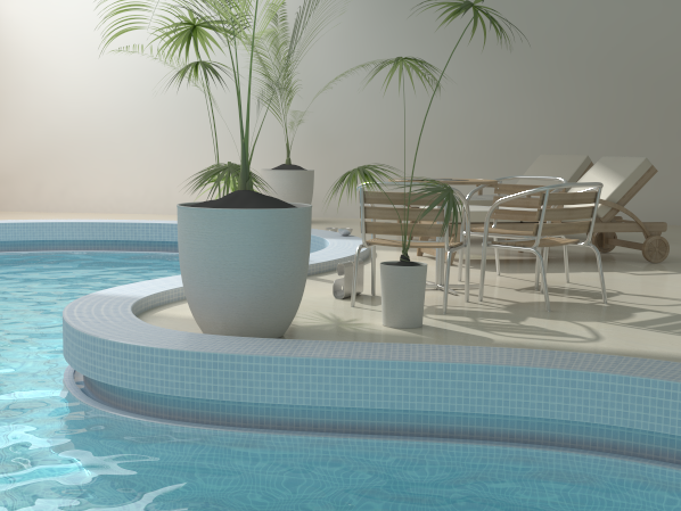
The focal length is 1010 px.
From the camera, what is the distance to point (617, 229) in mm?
8421

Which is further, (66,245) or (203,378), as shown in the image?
(66,245)

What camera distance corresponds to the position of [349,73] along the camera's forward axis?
38.7 ft

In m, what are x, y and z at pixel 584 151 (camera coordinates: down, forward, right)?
(-1.28, 12.78, 3.01)

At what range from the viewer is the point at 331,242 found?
8.98 metres

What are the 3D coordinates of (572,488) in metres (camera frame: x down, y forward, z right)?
(0.82, 3.61, 0.81)

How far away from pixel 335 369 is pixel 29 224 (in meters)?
7.65

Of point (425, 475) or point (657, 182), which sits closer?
point (425, 475)

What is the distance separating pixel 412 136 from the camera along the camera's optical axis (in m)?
13.0

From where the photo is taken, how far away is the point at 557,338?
506cm

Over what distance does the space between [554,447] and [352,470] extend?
0.87m

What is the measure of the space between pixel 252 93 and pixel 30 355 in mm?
8066

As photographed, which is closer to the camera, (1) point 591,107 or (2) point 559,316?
(2) point 559,316

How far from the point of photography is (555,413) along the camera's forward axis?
13.2ft

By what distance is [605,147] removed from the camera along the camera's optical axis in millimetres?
12743

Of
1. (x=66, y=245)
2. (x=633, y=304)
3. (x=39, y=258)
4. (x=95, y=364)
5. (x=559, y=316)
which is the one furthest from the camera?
(x=66, y=245)

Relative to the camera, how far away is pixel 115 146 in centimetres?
1347

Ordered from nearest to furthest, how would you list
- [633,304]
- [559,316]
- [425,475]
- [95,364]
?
[425,475] → [95,364] → [559,316] → [633,304]

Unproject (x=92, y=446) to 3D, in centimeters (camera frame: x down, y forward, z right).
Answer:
(76, 393, -98)

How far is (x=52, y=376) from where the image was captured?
5112mm

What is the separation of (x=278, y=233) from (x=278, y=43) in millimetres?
8199

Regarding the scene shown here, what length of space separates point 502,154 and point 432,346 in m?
8.84

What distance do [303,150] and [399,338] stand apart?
332 inches
